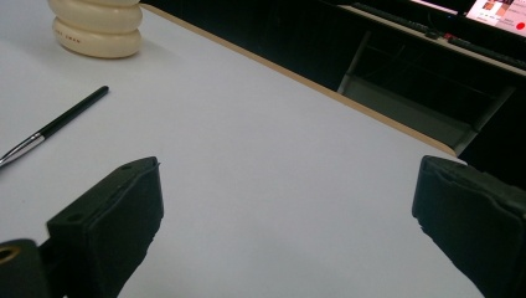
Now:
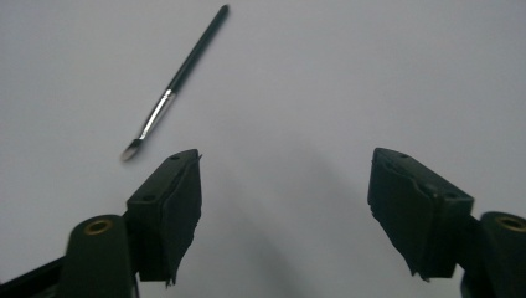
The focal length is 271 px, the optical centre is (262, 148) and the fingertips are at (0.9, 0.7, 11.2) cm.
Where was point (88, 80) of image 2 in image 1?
out of view
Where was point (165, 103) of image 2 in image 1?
[32, 141]
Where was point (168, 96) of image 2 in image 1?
[36, 137]
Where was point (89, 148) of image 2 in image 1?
out of view
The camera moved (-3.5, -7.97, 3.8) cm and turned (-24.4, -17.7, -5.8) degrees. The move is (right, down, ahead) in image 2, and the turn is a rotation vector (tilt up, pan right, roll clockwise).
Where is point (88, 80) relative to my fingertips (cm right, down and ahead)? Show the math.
Same point in image 1: out of view, so can't triangulate
Depth by eye ~ 18.6 cm
Right of the camera ~ -12.1 cm
Down from the camera ~ -4.8 cm
Offset = (right, down, depth) - fingertips = (-12.1, -4.8, 18.6) - (0.9, 0.7, 11.2) = (-13.0, -5.5, 7.4) cm
Would the fingertips close on that exact spot? no
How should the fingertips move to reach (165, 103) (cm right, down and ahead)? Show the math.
Same point in image 1: (32, 141)
Lens distortion: small
Corrected for the turn = (32, 141) rotated by (24.4, 17.7, 5.8) degrees = (140, 11)
Disparity in y = 11 - 103 = -92 px
Pixels from centre = 11 - 148 = -137 px
Depth = (focal length * move down - pixels from centre * move ahead) / disparity = (271 * (-7.97) - (-137) * 3.8) / (-92) = (-2159.87 - (-520.6)) / (-92) = -1639.27 / (-92) = 17.8 cm
Right of the camera = (x - centre x) * depth / focal length = (165 - 262) * 17.8 / 271 = -6.4 cm
Down from the camera = (y - centre y) * depth / focal length = (103 - 148) * 17.8 / 271 = -3.0 cm
Offset = (right, down, depth) - fingertips = (-6.4, -3.0, 17.8) - (0.9, 0.7, 11.2) = (-7.3, -3.7, 6.6) cm
Would the fingertips close on that exact spot? no
